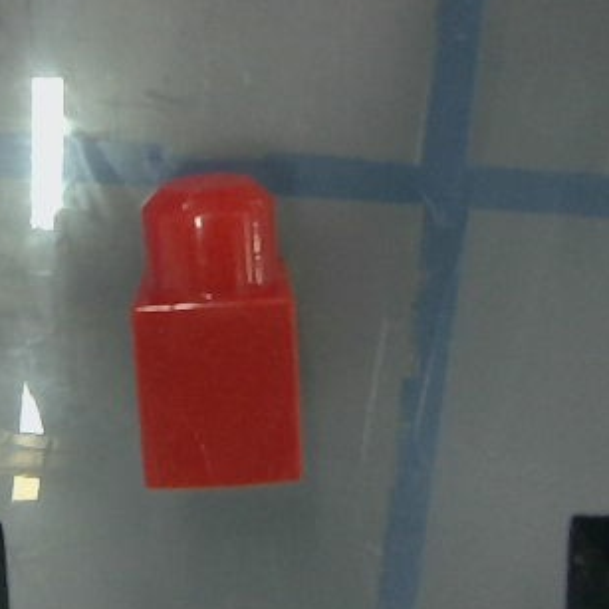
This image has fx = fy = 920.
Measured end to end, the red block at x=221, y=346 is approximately 59 mm.
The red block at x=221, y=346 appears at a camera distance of 166 mm.
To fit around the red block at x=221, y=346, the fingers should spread 29 mm.
